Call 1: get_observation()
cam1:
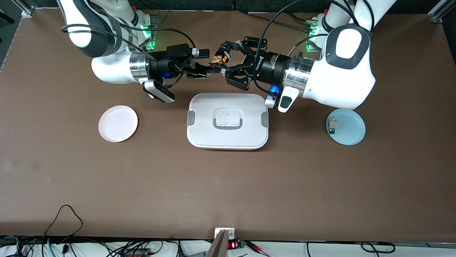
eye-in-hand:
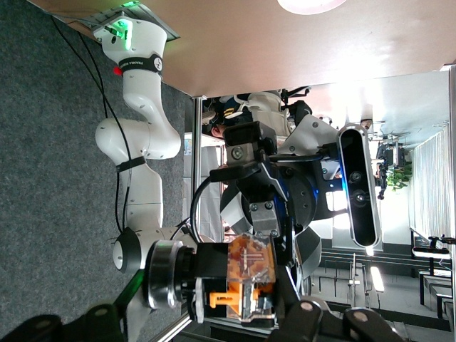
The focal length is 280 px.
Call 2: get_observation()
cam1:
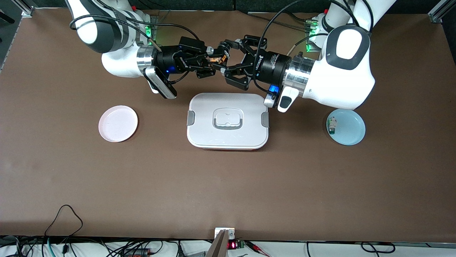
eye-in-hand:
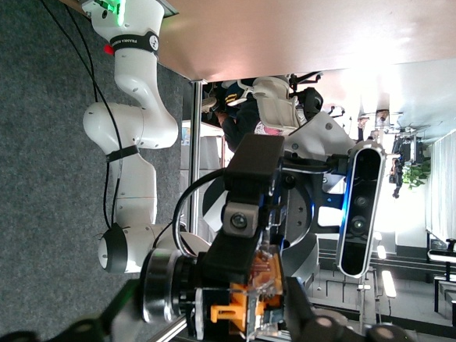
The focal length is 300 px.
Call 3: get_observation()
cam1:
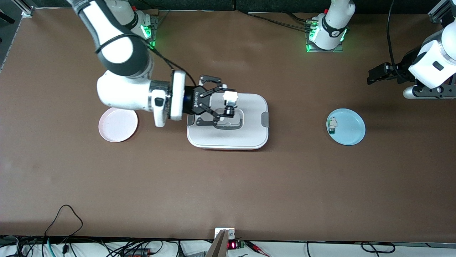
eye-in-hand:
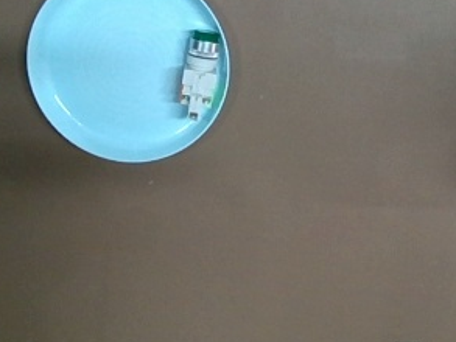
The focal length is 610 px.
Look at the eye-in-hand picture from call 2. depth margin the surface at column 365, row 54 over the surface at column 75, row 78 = 21 cm
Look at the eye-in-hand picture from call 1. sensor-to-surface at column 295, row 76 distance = 125 cm
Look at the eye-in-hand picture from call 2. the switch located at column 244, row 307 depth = 13 cm
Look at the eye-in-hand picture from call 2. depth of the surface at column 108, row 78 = 108 cm
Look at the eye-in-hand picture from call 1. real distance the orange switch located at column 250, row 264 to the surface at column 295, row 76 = 125 cm
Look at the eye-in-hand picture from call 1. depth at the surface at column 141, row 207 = 68 cm
